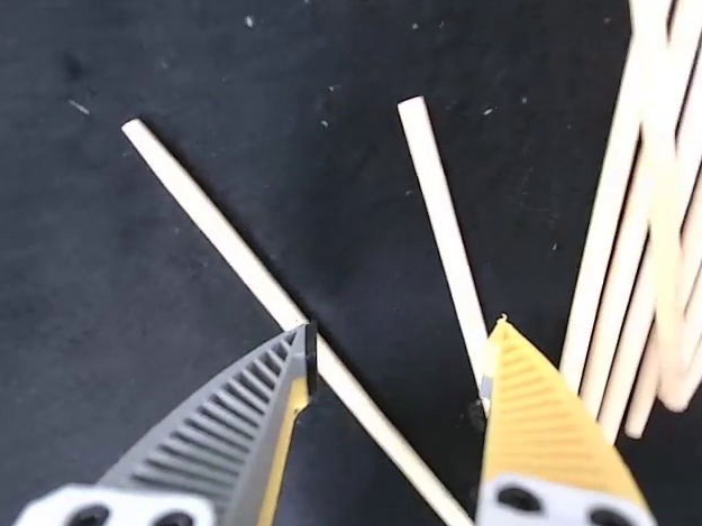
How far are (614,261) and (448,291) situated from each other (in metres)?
0.04

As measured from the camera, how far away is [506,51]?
0.377 feet

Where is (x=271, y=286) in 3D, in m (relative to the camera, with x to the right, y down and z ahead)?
(-0.021, 0.006, 0.131)

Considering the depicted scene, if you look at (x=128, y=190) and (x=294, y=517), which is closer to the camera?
(x=128, y=190)

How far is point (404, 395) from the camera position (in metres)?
0.14

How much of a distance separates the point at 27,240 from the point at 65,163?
0.02 m

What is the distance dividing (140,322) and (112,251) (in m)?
0.02

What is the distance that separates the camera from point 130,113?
11.8cm

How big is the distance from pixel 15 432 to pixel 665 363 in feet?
0.59

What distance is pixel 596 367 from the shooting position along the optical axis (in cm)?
13.7

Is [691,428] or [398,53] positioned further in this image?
[691,428]

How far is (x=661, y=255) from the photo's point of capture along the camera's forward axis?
0.13m

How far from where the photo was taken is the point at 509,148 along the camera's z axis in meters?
0.12

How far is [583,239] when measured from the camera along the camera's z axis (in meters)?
0.13

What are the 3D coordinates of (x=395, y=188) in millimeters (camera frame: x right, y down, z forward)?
(11, -18, 124)

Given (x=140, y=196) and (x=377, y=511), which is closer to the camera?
(x=140, y=196)

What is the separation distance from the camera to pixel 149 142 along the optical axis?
120 millimetres

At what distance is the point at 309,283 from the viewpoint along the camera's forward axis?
5.17 inches

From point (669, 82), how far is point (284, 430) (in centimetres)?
11.2

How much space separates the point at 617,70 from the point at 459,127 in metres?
0.04

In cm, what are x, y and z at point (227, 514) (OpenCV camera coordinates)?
(-1.8, 3.6, 7.3)
